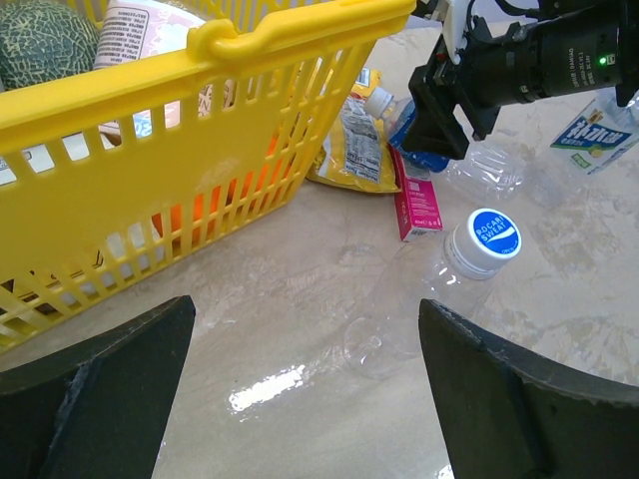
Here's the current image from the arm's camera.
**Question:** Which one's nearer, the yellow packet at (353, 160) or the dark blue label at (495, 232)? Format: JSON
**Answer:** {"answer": "dark blue label"}

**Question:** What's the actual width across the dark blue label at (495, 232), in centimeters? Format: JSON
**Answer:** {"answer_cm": 2.4}

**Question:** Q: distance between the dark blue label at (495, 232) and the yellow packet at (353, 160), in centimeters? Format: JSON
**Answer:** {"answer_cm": 26.6}

